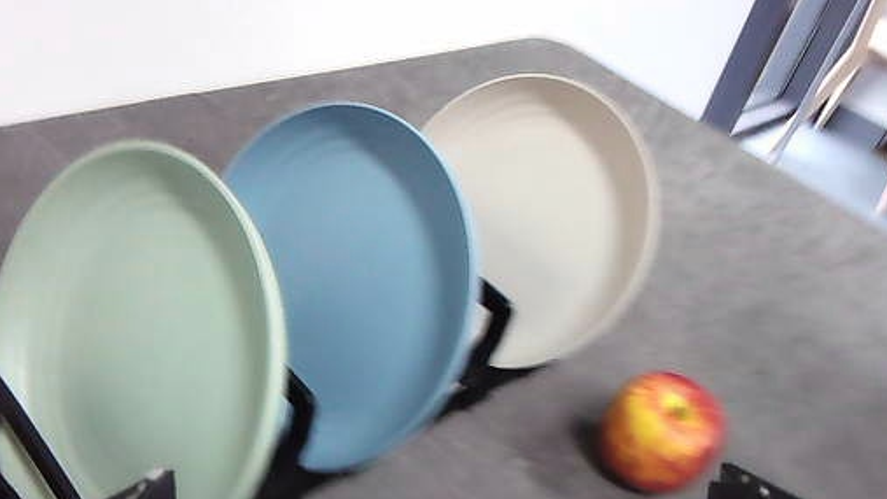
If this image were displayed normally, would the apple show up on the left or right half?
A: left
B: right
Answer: B
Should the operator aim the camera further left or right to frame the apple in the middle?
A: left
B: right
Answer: B
